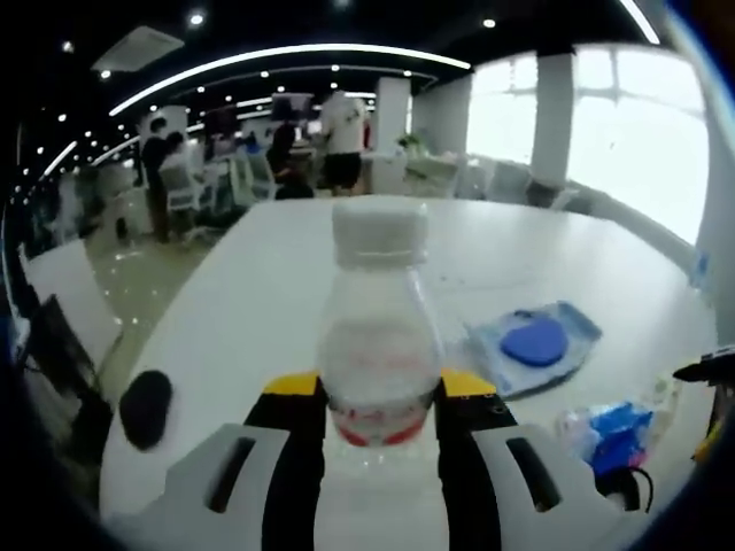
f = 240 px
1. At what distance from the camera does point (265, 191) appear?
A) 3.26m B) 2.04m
B
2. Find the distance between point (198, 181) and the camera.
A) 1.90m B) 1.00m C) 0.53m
A
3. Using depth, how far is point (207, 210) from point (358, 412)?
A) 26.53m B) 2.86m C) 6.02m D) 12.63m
B
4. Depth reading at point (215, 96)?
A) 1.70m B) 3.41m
B
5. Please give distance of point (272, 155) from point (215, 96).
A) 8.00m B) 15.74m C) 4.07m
C
